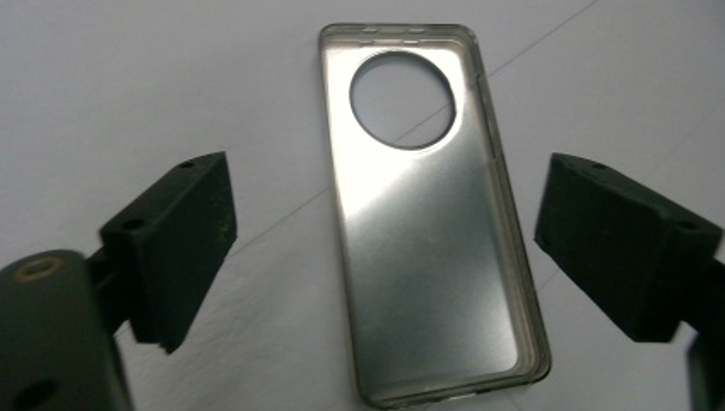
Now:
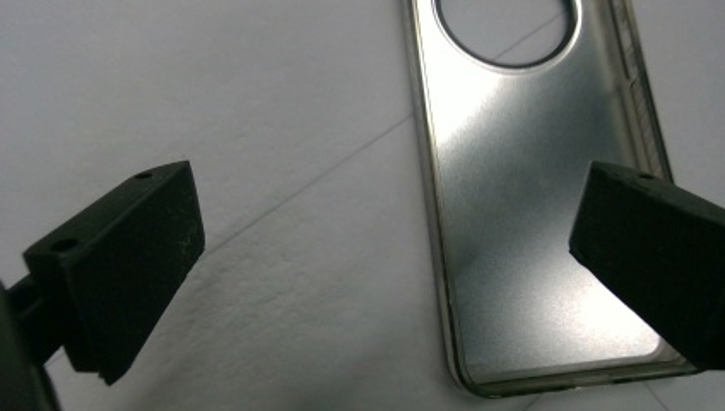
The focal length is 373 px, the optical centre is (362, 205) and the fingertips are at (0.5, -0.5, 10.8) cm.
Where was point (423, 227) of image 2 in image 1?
[336, 278]
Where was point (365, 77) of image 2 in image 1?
[291, 157]
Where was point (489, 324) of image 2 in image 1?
[388, 353]
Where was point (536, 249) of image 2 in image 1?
[424, 292]
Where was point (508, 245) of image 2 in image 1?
[403, 289]
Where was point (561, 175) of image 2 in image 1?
[445, 233]
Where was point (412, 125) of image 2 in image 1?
[329, 196]
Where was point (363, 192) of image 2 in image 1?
[288, 251]
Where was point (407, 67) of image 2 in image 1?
[325, 148]
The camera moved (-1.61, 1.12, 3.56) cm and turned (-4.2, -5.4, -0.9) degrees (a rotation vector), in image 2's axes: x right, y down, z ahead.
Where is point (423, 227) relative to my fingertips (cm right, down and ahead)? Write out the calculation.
Same point in image 1: (336, 278)
Lens distortion: small
Without the rotation = (336, 278) rotated by (4.2, 5.4, 0.9) degrees = (370, 250)
Disparity in x = 370 - 423 = -53 px
Pixels from centre = 370 - 362 = 8 px
Depth = (focal length · move right - pixels from centre · move ahead) / disparity = (373 · (-1.61) - 8 · 3.56) / (-53) = (-600.53 - 28.48) / (-53) = -629.01 / (-53) = 11.9 cm
Right of the camera = (x - centre x) · depth / focal length = (423 - 362) · 11.9 / 373 = 1.9 cm
Down from the camera = (y - centre y) · depth / focal length = (227 - 205) · 11.9 / 373 = 0.7 cm
Offset = (right, down, depth) - fingertips = (1.9, 0.7, 11.9) - (0.5, -0.5, 10.8) = (1.4, 1.2, 1.1) cm
Between the fingers? maybe
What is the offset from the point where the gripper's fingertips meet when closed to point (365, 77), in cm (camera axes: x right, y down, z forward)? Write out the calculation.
Same point in image 1: (291, 157)
Lens distortion: small
Without the rotation = (291, 157) rotated by (4.2, 5.4, 0.9) degrees = (327, 129)
Disparity in y = 129 - 77 = 52 px
Pixels from centre = 129 - 205 = -76 px
Depth = (focal length · move down - pixels from centre · move ahead) / disparity = (373 · 1.12 - (-76) · 3.56) / 52 = (417.76 - (-270.56)) / 52 = 688.32 / 52 = 13.2 cm
Right of the camera = (x - centre x) · depth / focal length = (365 - 362) · 13.2 / 373 = 0.1 cm
Down from the camera = (y - centre y) · depth / focal length = (77 - 205) · 13.2 / 373 = -4.5 cm
Offset = (right, down, depth) - fingertips = (0.1, -4.5, 13.2) - (0.5, -0.5, 10.8) = (-0.4, -4.0, 2.4) cm
Between the fingers? no
